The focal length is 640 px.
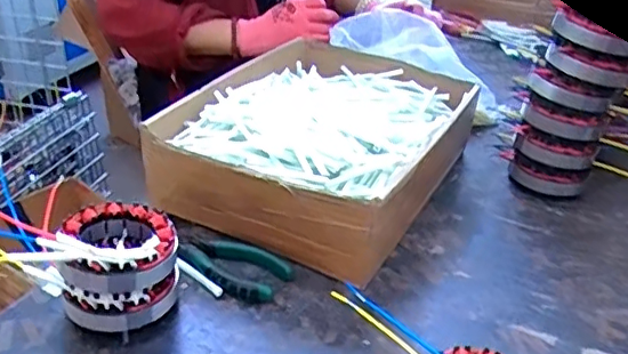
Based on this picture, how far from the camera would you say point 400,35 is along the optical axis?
0.787 metres

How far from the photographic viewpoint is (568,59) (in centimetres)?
62.8

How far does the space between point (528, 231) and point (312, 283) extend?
0.238m

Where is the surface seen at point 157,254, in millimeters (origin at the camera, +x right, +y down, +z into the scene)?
(-114, 56, 462)

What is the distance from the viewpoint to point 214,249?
1.843ft

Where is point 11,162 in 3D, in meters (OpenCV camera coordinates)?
(-0.552, -0.026, 1.167)

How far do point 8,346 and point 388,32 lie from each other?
541 millimetres

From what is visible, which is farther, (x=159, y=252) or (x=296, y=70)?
(x=296, y=70)

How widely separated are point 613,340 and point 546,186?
0.693 feet

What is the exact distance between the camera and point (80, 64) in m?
2.078

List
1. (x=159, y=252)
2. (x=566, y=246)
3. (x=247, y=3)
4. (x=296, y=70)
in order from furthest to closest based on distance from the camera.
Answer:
(x=247, y=3)
(x=296, y=70)
(x=566, y=246)
(x=159, y=252)

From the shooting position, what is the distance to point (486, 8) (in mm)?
1190

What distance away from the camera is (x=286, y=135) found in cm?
58.1

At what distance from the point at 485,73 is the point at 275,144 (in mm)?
563

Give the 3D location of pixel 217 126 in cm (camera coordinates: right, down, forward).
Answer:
(-9.2, -4.9, 61.1)

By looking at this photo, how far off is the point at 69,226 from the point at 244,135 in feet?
0.589

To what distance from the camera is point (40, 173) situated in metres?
1.248

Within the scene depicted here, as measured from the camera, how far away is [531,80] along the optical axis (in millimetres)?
663

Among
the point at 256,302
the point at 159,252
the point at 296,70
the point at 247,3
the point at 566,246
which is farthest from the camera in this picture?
the point at 247,3

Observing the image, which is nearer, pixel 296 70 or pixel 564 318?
pixel 564 318

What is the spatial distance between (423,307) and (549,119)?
0.265m

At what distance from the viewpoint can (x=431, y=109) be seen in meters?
0.715
